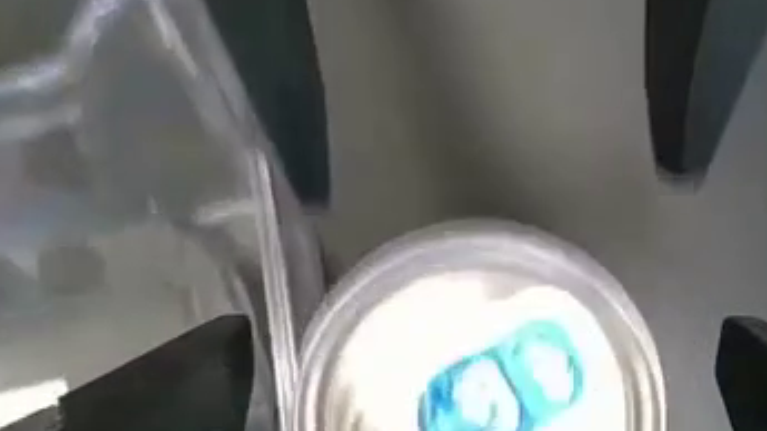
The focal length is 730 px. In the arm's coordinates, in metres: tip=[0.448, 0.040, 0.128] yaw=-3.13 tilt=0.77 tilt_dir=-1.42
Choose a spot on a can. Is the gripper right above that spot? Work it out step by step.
Can: pixel (474, 412)
Spot straight below the gripper: (486, 349)
Offset right in the picture ≈ -0.002 m
Offset up in the picture ≈ -0.010 m
Picture right, in the arm's axes = (cos(yaw), sin(yaw)) = (cos(-3.13), sin(-3.13)) = (-1.000, -0.012)
Picture up, in the arm's axes = (-sin(yaw), cos(yaw)) = (0.012, -1.000)
Move = offset right × picture right + offset up × picture up = -0.002 × (-1.000, -0.012) + (-0.010) × (0.012, -1.000) = (0.002, 0.010) m
Goal = tip + move = (0.448, 0.040) + (0.002, 0.010) = (0.450, 0.050) m
Length of the move = √(0.002² + 0.010²) = 0.010 m
Lined up (within 0.02 m)? 0.010 < 0.02, so yes
